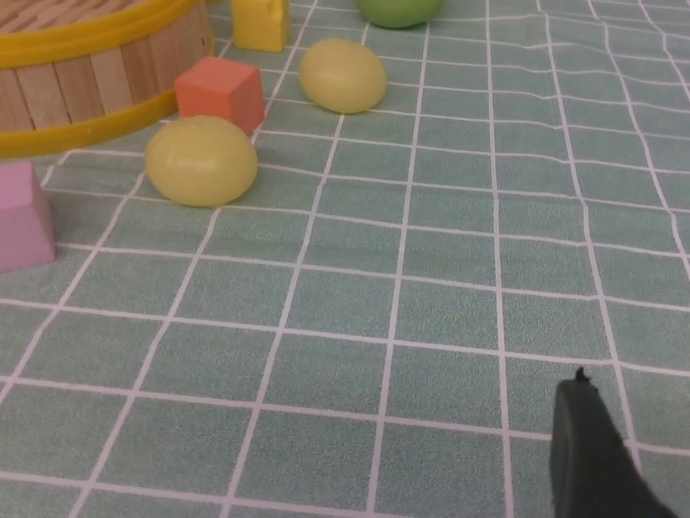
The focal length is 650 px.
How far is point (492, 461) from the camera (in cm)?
23.2
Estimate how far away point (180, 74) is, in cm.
41.0
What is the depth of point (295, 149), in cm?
38.8
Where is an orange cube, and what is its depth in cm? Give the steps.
Location: (220, 91)
Endpoints: (177, 80), (265, 104)
Apparent size = √((265 - 177)² + (104 - 80)²) = 91 px
Real size ≈ 5.3 cm
Depth = focal length × real size / apparent size = 650 × 5.3 / 91 = 37.9 cm
